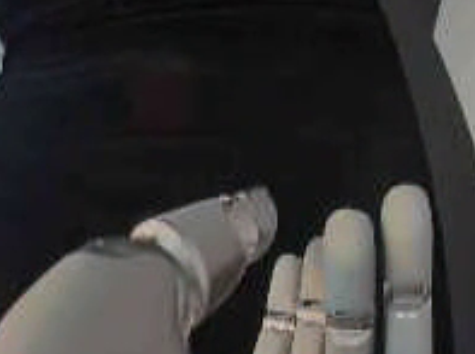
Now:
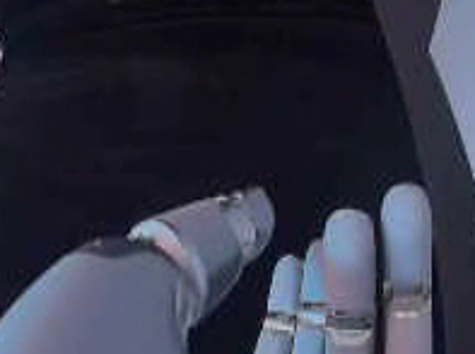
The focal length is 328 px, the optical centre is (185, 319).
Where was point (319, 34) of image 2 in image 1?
[321, 24]
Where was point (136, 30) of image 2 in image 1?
[137, 24]
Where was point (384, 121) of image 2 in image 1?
[387, 109]
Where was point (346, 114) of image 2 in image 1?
[349, 103]
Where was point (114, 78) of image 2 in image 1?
[116, 72]
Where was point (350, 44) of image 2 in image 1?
[352, 33]
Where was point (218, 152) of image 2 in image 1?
[221, 144]
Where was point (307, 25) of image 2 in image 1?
[308, 15]
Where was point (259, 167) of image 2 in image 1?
[262, 163]
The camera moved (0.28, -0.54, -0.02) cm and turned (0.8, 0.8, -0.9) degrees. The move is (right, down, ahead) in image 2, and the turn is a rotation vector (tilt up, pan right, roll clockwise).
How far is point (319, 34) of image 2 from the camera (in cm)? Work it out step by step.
In image 1: (321, 24)
Lens distortion: too large to triangulate
Depth by eye ≈ 89.5 cm
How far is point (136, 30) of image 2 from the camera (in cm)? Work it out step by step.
In image 1: (137, 24)
Lens distortion: too large to triangulate
Depth by eye ≈ 113.7 cm
